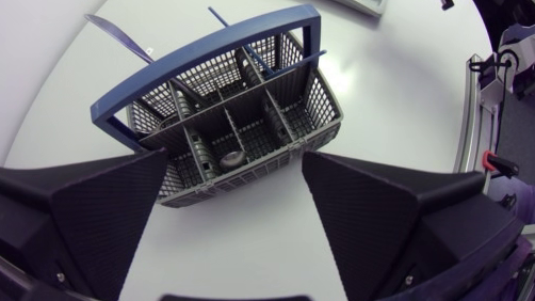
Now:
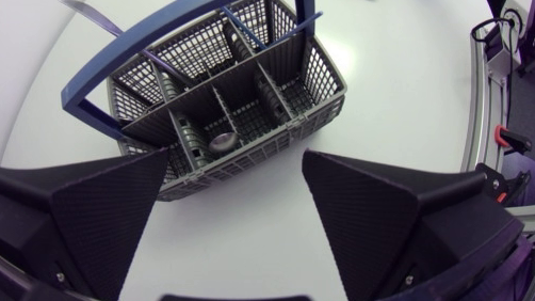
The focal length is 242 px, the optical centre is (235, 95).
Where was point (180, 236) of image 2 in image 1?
[183, 241]
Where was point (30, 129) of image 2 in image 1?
[39, 130]
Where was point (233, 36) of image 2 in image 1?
[244, 62]
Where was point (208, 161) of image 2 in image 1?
[217, 174]
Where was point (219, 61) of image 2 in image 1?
[228, 82]
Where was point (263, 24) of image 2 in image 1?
[272, 50]
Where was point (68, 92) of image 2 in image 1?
[98, 108]
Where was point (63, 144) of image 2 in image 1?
[73, 148]
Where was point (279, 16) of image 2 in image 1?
[287, 45]
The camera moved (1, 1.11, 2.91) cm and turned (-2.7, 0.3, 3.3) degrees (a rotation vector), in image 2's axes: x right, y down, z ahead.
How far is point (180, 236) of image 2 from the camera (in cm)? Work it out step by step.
In image 1: (183, 241)
Lens distortion: too large to triangulate
Estimated depth ~ 28.8 cm
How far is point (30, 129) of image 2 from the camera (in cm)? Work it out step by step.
In image 1: (39, 130)
Lens distortion: too large to triangulate
Estimated depth ~ 40.7 cm
